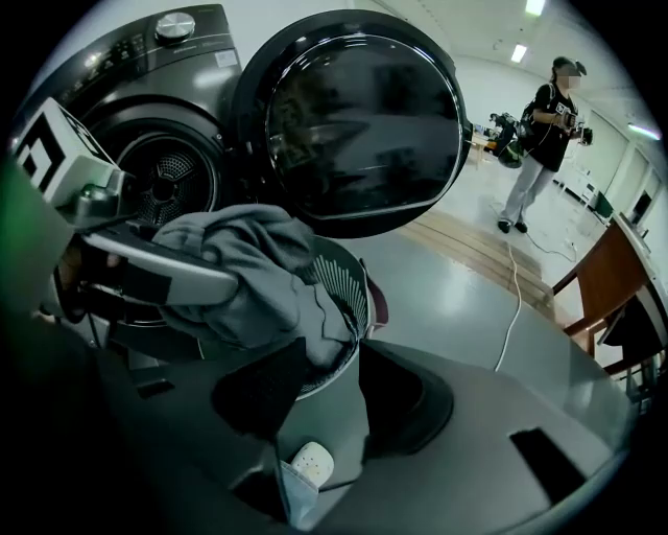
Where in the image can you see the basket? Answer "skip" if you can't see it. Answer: (350,287)
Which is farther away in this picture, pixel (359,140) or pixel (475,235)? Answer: Probably pixel (475,235).
